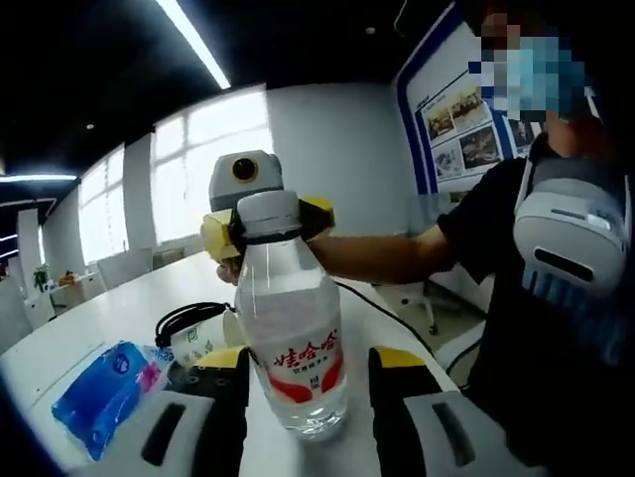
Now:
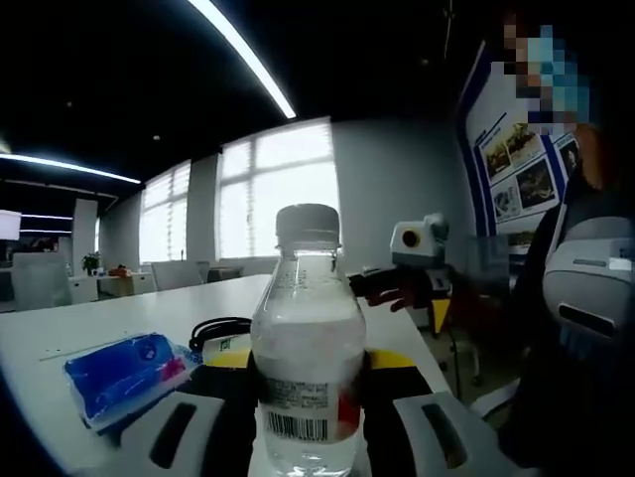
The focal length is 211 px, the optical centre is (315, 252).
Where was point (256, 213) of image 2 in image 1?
[192, 189]
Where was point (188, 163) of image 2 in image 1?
[121, 148]
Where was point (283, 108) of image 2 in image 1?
[217, 79]
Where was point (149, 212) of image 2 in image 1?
[87, 207]
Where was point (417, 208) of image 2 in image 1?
[358, 171]
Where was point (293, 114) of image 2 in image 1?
[228, 85]
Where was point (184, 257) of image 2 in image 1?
[126, 248]
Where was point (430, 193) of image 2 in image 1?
[368, 154]
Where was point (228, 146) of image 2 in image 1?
[161, 124]
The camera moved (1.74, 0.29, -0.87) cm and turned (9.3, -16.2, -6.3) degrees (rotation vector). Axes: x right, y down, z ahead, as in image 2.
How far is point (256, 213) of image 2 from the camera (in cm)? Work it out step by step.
Match in image 1: (192, 189)
Lens distortion: too large to triangulate
Depth ≈ 270.9 cm
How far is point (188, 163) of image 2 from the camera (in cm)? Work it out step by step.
Match in image 1: (121, 148)
Lens distortion: too large to triangulate
Depth ≈ 305.7 cm
